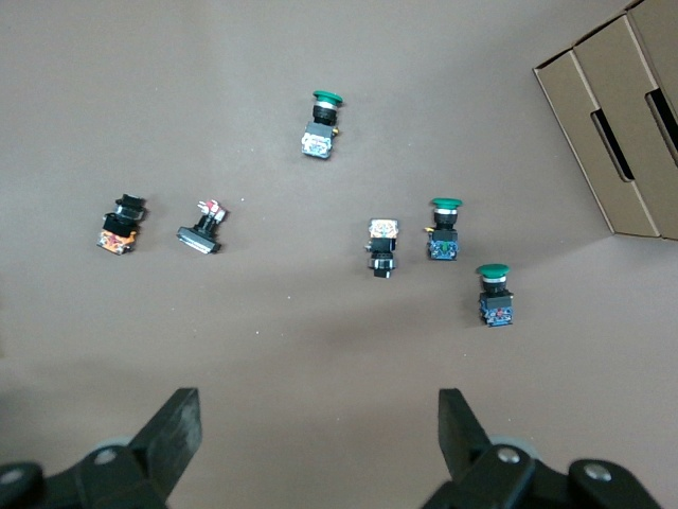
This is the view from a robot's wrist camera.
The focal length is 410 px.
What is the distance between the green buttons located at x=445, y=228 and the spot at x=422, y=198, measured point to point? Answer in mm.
Approx. 50 mm.
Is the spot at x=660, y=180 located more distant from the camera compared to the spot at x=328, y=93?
No.
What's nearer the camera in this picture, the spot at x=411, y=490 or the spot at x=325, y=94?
The spot at x=325, y=94.
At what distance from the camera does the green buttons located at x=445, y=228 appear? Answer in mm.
Approx. 530 mm.
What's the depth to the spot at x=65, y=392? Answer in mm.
Approx. 586 mm.
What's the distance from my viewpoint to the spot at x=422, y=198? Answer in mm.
Approx. 541 mm.
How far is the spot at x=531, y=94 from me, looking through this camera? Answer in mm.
Approx. 520 mm.
